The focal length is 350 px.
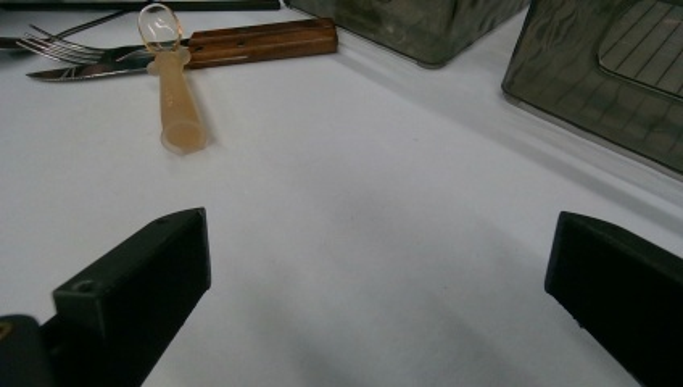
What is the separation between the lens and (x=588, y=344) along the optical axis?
113 millimetres

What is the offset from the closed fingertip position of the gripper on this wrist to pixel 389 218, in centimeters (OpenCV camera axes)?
(1.1, 0.4, 3.6)

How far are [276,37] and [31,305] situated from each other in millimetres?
187

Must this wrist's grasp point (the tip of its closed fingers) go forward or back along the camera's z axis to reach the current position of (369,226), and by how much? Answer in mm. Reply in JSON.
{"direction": "forward", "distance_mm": 34}

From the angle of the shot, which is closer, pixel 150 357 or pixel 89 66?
pixel 150 357

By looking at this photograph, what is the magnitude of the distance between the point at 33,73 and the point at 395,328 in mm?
278

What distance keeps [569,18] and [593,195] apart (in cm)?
7.6

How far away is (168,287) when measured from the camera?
0.07 meters

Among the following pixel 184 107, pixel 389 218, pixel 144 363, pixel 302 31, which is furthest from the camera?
pixel 302 31

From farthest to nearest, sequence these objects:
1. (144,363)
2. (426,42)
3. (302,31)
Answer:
(302,31), (426,42), (144,363)

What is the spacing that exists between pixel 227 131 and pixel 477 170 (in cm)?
12.9

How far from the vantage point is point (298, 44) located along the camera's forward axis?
0.726 feet

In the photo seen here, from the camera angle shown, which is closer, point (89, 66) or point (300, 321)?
point (300, 321)

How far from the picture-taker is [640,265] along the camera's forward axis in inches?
2.46

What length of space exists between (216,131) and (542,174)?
163 mm

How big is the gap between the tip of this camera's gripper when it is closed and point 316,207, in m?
0.05

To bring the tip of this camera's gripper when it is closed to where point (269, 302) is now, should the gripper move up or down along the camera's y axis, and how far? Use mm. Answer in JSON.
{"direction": "down", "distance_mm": 33}

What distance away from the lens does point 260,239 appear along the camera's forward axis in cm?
14.5

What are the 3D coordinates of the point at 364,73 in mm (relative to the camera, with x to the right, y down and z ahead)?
(14, -73, 213)

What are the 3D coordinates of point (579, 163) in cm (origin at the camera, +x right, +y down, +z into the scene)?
(10.9, -1.4, 15.9)

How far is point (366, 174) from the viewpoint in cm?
16.4

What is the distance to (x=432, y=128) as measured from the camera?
18.0cm

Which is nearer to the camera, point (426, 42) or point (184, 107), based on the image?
point (184, 107)

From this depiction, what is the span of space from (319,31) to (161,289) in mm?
201

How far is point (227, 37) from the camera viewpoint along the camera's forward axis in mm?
230

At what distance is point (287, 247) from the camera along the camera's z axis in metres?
0.14

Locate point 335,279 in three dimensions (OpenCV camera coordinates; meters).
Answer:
(-0.002, 0.033, 0.132)
